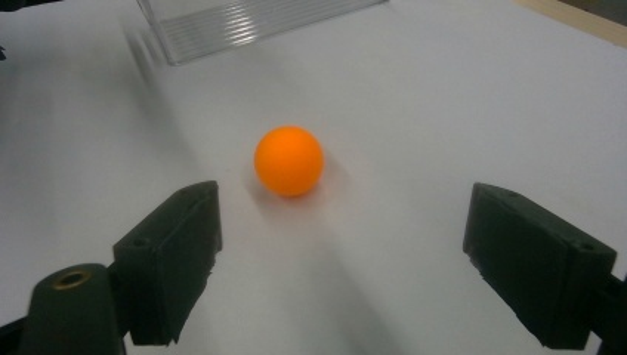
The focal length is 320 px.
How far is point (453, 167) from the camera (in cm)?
21.2
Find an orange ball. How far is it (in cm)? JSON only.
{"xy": [289, 153], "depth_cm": 17.4}
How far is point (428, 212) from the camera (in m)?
0.19
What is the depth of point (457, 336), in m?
0.15
